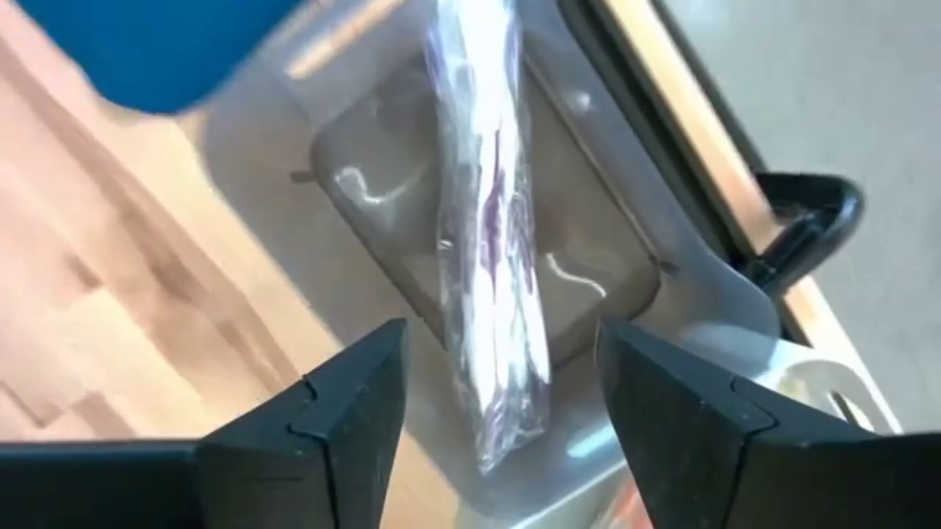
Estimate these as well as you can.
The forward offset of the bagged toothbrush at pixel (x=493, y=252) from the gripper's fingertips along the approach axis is 88mm.
